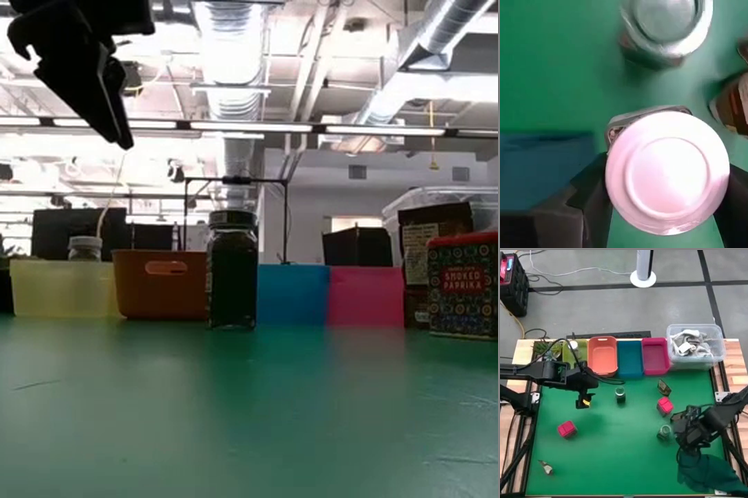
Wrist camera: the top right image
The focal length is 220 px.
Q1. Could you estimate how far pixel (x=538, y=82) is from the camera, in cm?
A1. 21.9 cm.

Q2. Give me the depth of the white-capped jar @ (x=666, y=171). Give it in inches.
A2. Looks like 3.2 in.

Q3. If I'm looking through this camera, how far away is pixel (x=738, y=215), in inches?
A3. That's 2.8 in.

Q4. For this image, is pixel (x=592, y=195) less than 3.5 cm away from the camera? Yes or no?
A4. No.

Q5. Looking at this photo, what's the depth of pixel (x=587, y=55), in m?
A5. Estimated at 0.212 m.

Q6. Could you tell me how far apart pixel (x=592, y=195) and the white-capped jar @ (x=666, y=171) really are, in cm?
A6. approx 2.8 cm

